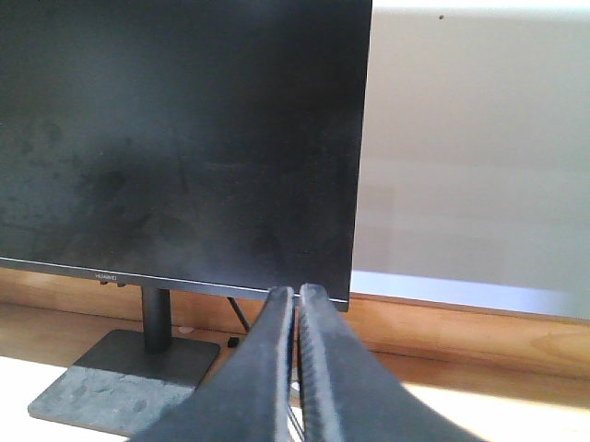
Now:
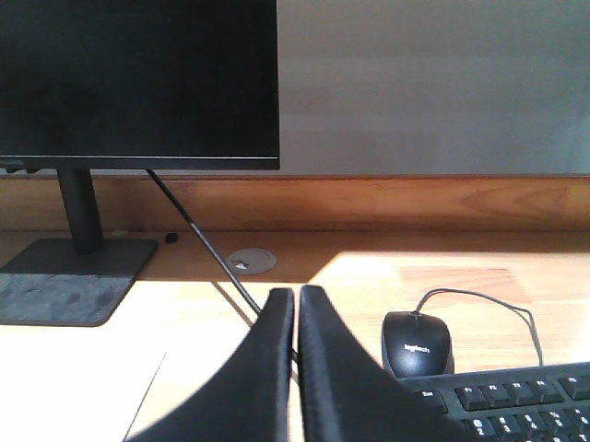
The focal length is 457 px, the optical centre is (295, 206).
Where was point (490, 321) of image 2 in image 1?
out of view
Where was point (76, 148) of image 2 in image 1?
[164, 270]
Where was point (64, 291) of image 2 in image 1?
[133, 396]
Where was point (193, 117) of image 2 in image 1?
[270, 255]
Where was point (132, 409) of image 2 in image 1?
out of view
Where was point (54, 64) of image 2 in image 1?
[156, 199]
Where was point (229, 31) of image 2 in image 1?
[312, 186]
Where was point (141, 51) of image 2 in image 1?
[232, 195]
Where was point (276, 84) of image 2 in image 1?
[351, 234]
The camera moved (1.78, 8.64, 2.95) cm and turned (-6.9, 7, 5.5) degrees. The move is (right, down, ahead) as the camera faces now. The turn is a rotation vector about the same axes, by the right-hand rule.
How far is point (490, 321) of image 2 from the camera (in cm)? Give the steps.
Match in image 1: out of view, so can't triangulate
Depth ≈ 46.7 cm
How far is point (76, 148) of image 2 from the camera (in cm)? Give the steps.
Match in image 1: (164, 270)
Lens distortion: small
Without the rotation = (164, 270) rotated by (6.9, -7, -5.5) degrees = (107, 231)
Disparity in y = 231 - 148 = 83 px
Pixels from centre = 231 - 206 = 25 px
Depth = (focal length × move down - pixels from centre × move ahead) / disparity = (457 × 8.64 - 25 × 2.95) / 83 = (3948.48 - 73.75) / 83 = 3874.73 / 83 = 46.7 cm
